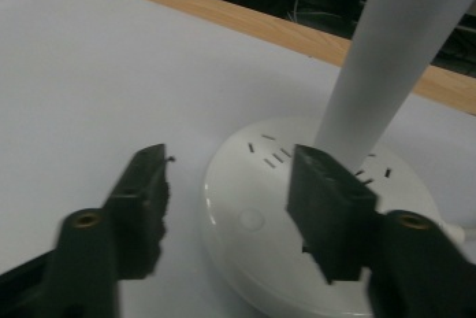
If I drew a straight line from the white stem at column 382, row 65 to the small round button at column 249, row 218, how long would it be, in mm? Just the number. 83
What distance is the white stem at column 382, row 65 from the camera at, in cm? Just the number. 8.7
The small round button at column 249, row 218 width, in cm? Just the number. 1.1
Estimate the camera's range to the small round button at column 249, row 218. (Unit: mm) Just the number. 140
